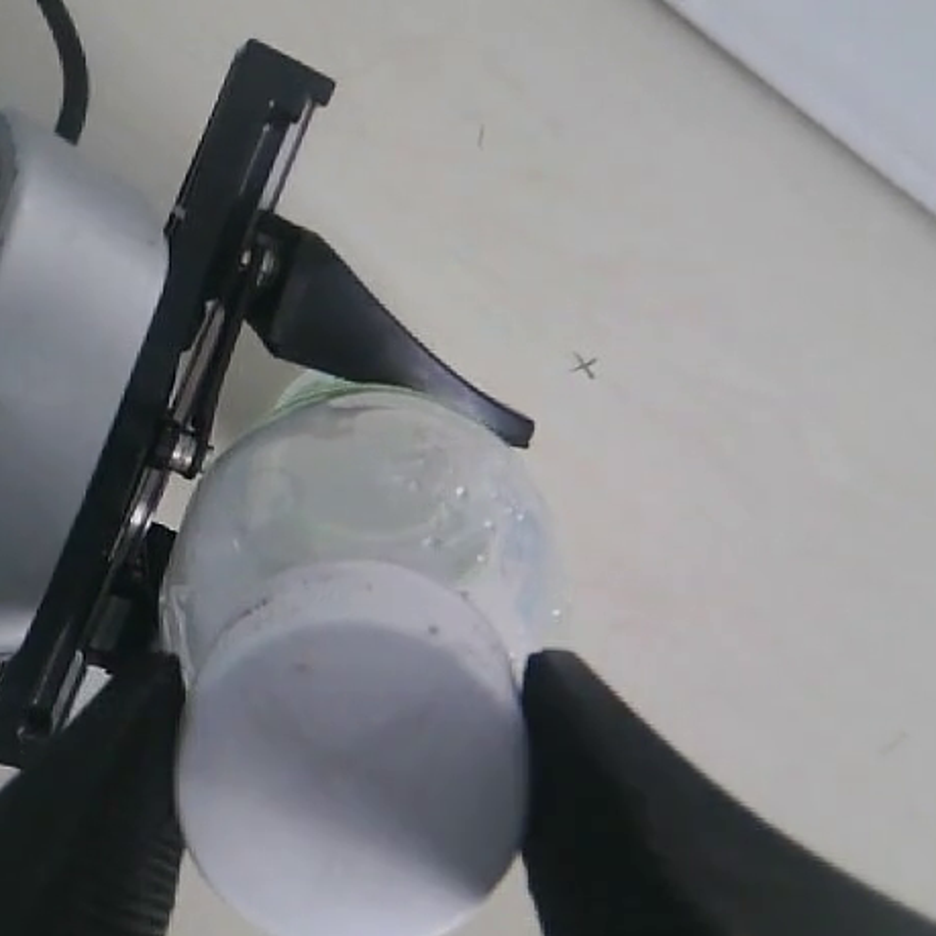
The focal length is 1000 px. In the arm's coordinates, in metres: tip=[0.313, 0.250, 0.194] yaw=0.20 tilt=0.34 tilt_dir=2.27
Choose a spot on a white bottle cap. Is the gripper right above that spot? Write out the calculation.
White bottle cap: at (353, 753)
Where the gripper would land: (357, 732)
Gap right in the picture: about 0.002 m
Gap up in the picture: about 0.004 m
Picture right, in the arm's axes = (cos(yaw), sin(yaw)) = (cos(0.20), sin(0.20)) = (0.980, 0.199)
Picture up, in the arm's axes = (-sin(yaw), cos(yaw)) = (-0.199, 0.980)
Move = gap right * picture right + gap up * picture up = 0.002 * (0.980, 0.199) + 0.004 * (-0.199, 0.980) = (0.001, 0.004) m
Goal = tip + move = (0.313, 0.250) + (0.001, 0.004) = (0.314, 0.254) m
Length of the move = sqrt(0.001^2 + 0.004^2) = 0.004 m
Lined up (within 0.02 m)? 0.004 < 0.02, so yes
